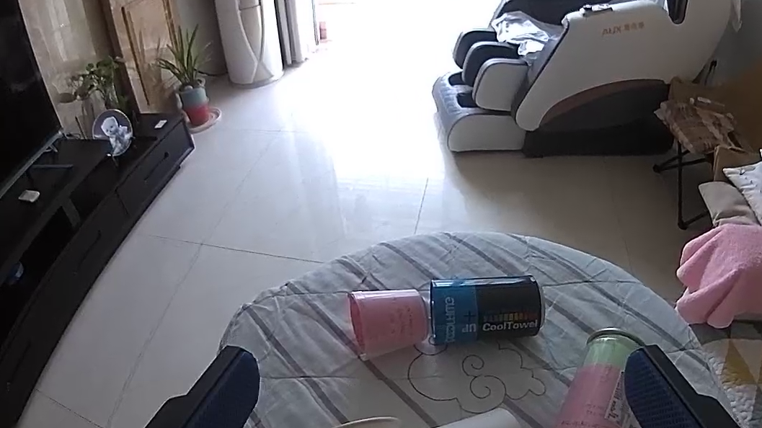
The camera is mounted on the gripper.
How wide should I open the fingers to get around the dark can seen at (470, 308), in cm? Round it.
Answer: 6 centimetres
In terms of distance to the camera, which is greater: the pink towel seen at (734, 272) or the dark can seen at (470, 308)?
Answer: The pink towel
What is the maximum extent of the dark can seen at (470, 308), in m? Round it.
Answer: 0.11 metres
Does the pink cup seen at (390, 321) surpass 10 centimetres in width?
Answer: No
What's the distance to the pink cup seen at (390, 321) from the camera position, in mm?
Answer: 415 millimetres
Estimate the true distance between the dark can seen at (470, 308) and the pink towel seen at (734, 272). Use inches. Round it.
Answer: 27 inches
